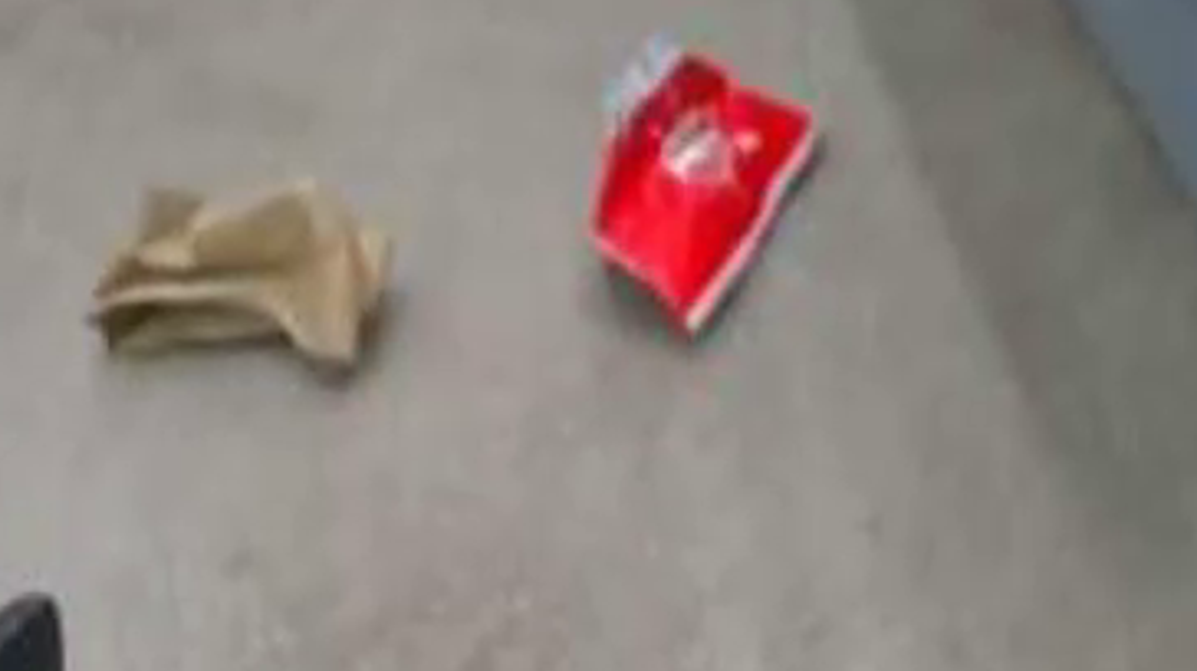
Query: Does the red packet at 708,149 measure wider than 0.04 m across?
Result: Yes.
